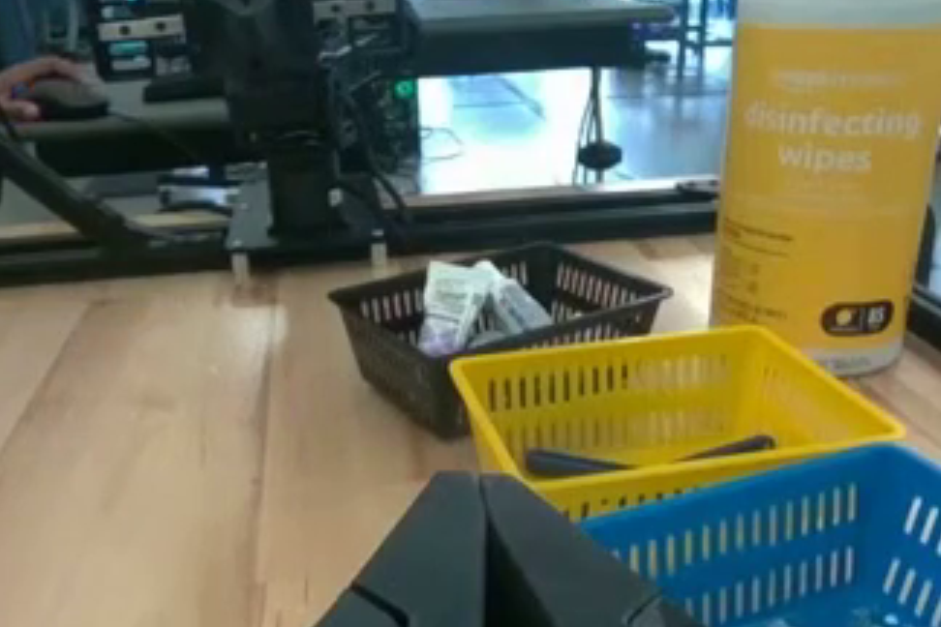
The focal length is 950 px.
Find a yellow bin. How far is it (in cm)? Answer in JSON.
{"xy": [634, 402], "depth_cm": 44.2}
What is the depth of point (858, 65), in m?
0.45
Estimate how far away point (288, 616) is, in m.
0.36
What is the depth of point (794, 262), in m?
0.50
